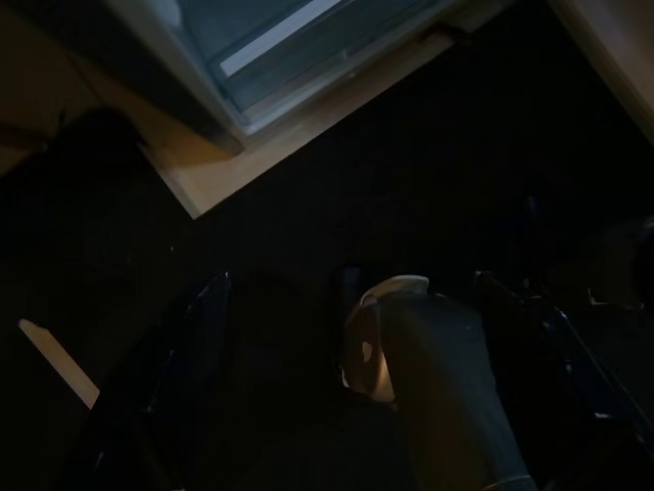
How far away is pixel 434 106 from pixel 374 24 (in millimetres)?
217

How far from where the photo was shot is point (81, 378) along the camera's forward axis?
64.4cm

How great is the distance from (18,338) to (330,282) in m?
0.48

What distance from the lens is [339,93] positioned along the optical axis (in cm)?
63.6

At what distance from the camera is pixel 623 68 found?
0.59 metres

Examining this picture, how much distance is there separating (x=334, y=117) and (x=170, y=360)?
23.95 inches

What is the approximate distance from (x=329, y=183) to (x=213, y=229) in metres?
0.19

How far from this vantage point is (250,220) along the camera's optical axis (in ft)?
2.12

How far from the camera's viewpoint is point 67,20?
5.84 inches

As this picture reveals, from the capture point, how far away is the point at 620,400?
0.213ft

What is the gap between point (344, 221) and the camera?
26.04 inches

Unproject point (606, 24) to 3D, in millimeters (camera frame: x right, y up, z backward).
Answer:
(380, 300, -573)

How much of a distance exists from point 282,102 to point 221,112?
0.603ft

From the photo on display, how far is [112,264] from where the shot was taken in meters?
0.63

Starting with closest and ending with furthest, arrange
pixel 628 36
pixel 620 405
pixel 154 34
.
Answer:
pixel 620 405 → pixel 154 34 → pixel 628 36

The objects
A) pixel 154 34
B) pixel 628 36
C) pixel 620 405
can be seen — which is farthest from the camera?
pixel 628 36

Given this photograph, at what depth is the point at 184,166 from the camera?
0.63 meters

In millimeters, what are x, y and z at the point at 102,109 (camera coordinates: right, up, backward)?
(-334, 195, -610)

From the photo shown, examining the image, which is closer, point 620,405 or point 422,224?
point 620,405

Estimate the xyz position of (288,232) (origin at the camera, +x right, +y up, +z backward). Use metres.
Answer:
(-0.065, 0.016, -0.655)

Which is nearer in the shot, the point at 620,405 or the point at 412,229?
the point at 620,405

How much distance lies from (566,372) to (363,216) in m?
0.60

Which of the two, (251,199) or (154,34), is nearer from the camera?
(154,34)
